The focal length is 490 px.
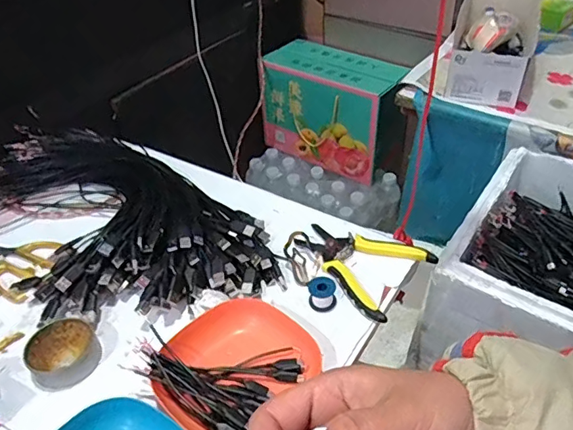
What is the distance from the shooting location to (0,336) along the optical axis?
21.36 inches

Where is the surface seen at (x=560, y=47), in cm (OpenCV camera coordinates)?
(56.4, -34.4, 98.2)

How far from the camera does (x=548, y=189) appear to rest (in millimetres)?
778

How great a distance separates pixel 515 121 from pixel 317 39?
61.4 cm

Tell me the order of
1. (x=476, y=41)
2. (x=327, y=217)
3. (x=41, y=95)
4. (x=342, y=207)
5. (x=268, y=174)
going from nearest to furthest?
(x=327, y=217) < (x=41, y=95) < (x=476, y=41) < (x=342, y=207) < (x=268, y=174)

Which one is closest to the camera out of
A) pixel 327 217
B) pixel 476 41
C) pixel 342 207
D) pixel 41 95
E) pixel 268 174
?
pixel 327 217

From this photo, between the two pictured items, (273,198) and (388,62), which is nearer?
(273,198)

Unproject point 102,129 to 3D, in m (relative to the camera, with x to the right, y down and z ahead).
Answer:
(-0.304, -0.141, 0.842)

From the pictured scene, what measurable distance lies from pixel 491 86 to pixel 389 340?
1.888 feet

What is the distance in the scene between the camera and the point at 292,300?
54.9 cm

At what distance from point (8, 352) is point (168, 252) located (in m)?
0.18

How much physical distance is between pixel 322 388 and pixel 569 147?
0.67 m

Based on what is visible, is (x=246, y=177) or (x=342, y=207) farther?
(x=246, y=177)

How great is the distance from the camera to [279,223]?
651mm

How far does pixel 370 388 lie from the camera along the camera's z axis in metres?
0.25

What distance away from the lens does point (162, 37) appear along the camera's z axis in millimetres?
884

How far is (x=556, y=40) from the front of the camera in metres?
1.02

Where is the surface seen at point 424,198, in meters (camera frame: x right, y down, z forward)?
(0.278, -0.032, 0.977)

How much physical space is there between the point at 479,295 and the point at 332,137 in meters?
0.63

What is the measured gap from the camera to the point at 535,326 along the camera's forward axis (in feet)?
1.81

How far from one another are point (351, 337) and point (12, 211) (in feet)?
1.62

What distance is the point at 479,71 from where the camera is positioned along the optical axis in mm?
782

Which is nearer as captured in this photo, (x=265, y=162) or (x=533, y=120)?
(x=533, y=120)
